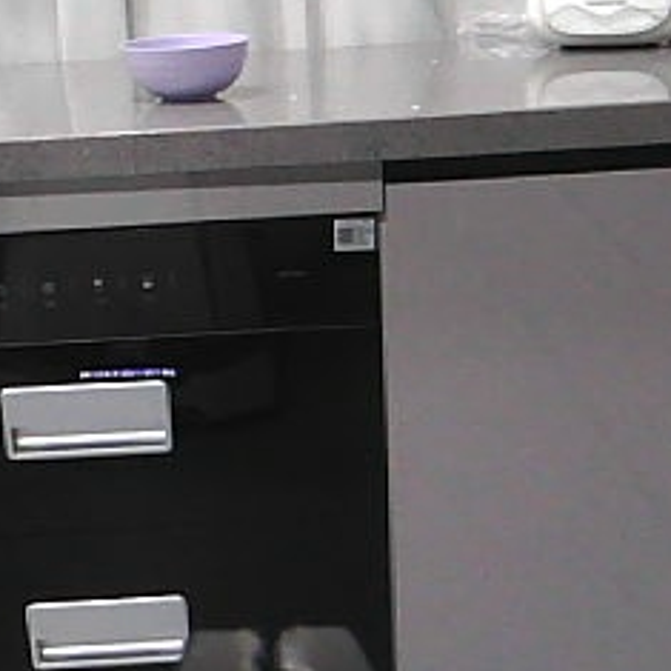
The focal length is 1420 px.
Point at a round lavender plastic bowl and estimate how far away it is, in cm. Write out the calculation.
Location: (175, 67)
Edge pixels: (131, 71), (242, 63)
Apparent span = √((242 - 131)² + (71 - 63)²) = 111 px
Actual span ≈ 11.0 cm
Distance from the camera = focal length · actual span / apparent span = 1420 · 11.0 / 111 = 140.7 cm
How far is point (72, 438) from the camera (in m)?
1.34
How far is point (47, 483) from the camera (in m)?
1.35
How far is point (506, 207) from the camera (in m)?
1.26
